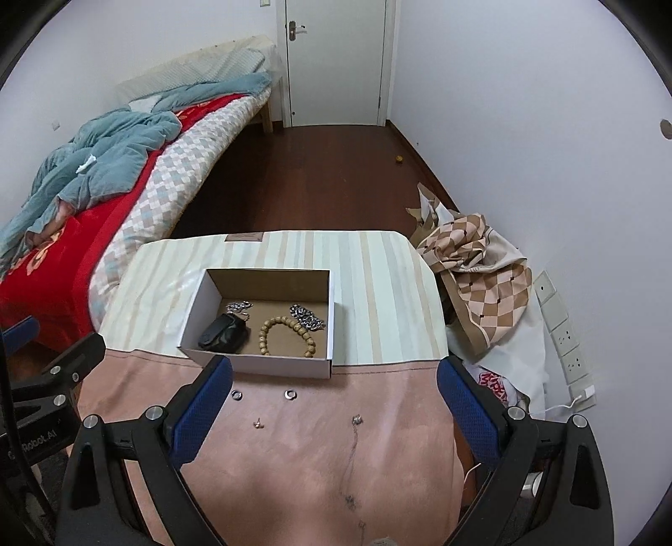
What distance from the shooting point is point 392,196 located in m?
1.319

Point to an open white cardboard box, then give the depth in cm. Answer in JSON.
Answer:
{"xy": [193, 315], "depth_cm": 29.0}

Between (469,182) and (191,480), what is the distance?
131.5 cm

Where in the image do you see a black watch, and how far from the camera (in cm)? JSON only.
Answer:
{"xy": [223, 332], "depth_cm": 29.1}

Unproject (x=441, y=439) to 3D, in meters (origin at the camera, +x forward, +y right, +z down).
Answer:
(0.257, 0.131, 0.189)

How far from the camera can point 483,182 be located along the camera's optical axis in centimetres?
88.2

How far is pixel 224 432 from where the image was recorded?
259 mm

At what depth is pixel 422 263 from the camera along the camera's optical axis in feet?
1.384

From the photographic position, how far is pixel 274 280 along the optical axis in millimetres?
338

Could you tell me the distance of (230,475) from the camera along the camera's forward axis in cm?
22.6

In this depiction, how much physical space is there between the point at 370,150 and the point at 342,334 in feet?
5.621

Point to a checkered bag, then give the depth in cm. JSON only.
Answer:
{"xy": [475, 260], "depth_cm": 68.6}

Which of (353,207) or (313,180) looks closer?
(353,207)

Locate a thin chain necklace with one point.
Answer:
(353,454)

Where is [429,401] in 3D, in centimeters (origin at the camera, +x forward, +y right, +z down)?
(28.8, 11.9, 14.6)

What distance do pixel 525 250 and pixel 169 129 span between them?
133.8 centimetres

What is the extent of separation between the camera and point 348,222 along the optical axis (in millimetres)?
1175

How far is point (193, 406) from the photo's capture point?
0.070 m

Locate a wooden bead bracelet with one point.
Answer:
[290, 334]

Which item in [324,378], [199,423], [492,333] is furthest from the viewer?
[492,333]

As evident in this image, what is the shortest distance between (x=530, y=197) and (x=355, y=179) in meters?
0.993

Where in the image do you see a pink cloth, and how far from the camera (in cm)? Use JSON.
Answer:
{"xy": [378, 462], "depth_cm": 24.4}

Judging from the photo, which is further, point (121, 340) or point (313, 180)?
point (313, 180)
